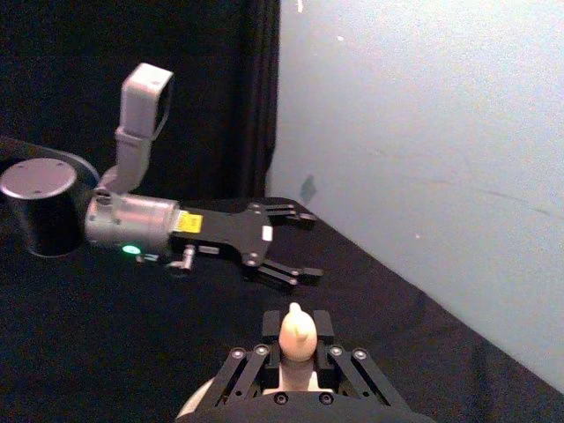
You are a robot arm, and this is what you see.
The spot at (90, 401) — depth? 29.7 centimeters or so.
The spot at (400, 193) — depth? 55.9 centimeters or so.
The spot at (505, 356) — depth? 40.2 centimeters or so.
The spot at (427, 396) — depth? 33.9 centimeters or so.
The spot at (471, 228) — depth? 45.2 centimeters or so.
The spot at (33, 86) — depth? 73.1 centimeters or so.
